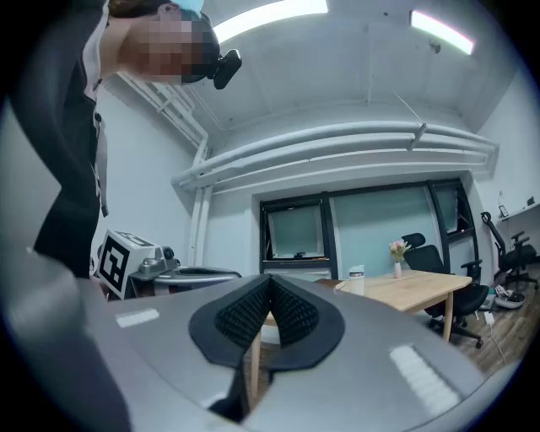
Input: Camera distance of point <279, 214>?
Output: Around 6.5 feet
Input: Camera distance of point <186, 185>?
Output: Around 5.7 feet
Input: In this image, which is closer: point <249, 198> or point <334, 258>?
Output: Point <334, 258>
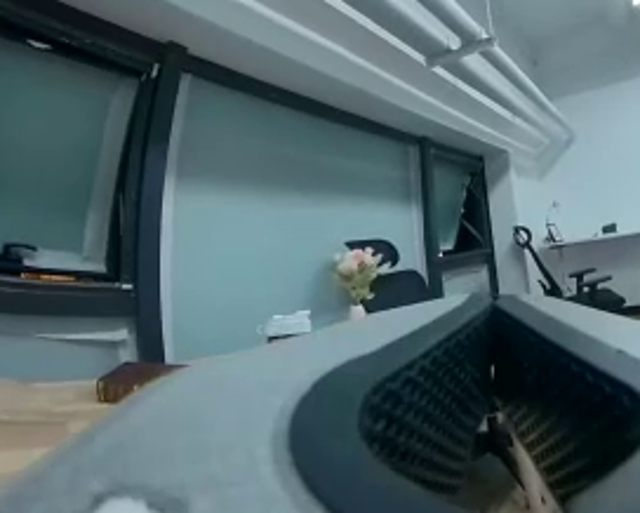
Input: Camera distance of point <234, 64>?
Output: Around 4.8 feet
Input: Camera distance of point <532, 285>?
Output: Around 8.9 feet
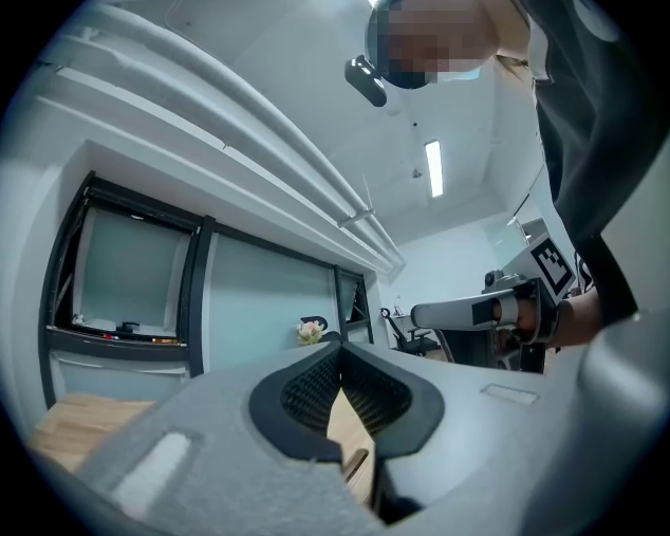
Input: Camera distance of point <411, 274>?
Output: Around 11.0 feet
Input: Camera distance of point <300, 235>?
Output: Around 4.7 feet
